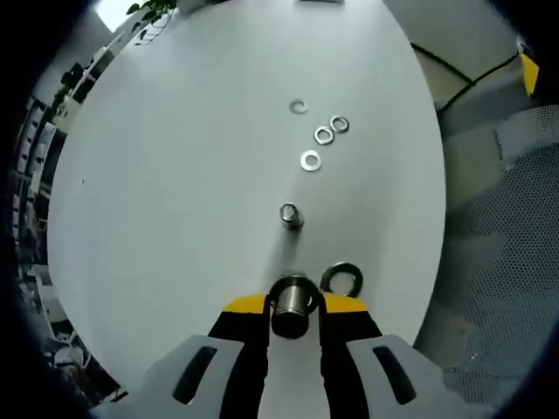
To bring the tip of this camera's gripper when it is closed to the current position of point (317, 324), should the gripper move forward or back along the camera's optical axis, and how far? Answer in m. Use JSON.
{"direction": "forward", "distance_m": 0.019}

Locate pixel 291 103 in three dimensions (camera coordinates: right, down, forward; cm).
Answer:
(0.1, -11.6, 17.2)

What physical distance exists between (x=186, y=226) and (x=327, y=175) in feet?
0.47

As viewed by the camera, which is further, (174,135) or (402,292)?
(174,135)

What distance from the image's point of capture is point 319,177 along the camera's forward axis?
160 millimetres

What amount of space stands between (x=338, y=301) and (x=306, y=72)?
0.24 metres

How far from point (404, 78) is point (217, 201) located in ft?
0.95

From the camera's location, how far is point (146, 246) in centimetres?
16.2

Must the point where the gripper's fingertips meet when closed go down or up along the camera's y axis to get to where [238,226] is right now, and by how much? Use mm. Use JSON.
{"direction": "up", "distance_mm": 38}

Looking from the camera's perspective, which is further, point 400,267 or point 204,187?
point 204,187

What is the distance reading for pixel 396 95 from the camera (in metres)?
0.17

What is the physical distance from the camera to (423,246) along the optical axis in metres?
0.14

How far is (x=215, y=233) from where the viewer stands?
0.522 ft

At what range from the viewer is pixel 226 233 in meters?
0.16

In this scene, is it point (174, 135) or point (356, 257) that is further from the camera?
point (174, 135)

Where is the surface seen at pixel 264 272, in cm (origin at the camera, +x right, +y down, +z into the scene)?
(-2.3, 5.1, 15.2)

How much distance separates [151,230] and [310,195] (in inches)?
6.94

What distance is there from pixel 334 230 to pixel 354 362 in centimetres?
11.5

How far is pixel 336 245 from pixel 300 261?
0.108 feet

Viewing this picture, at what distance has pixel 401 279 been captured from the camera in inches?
5.63

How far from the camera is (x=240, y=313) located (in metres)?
0.08

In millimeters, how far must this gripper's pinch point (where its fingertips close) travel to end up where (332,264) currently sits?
46

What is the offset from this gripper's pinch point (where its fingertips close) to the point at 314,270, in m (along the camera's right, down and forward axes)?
(0.023, -0.002, 0.026)

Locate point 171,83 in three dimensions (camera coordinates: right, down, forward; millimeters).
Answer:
(-190, -207, 195)

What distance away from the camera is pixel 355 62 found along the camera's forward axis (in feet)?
0.58
